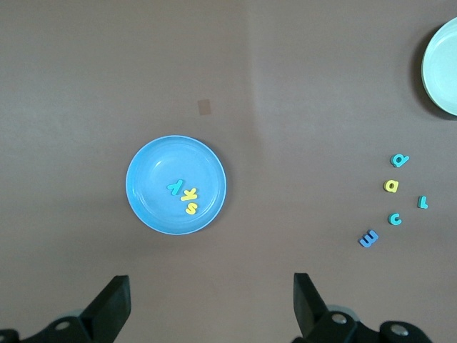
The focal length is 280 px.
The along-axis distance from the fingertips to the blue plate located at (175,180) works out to 40.1 centimeters.
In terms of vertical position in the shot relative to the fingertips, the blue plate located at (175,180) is further up.
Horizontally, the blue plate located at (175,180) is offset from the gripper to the left.
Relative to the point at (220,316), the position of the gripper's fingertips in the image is higher.
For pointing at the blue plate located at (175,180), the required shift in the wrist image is up.
